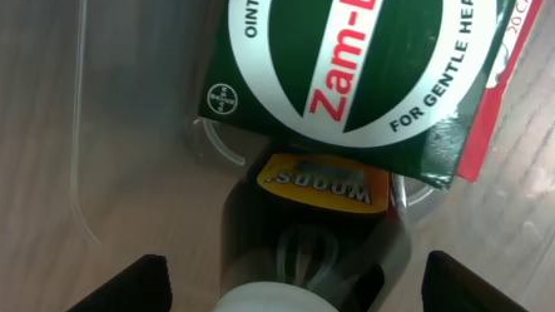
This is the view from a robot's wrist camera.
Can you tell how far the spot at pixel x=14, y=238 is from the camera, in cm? Around 22.6 cm.
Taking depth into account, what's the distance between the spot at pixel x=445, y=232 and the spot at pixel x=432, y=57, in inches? Roughly 4.0 in in a straight line.
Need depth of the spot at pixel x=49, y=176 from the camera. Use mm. Maybe 206 mm.
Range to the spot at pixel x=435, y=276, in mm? About 89 mm from the camera.
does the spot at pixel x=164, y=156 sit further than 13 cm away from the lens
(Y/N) Y.
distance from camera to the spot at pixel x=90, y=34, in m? Its depth is about 0.175 m.
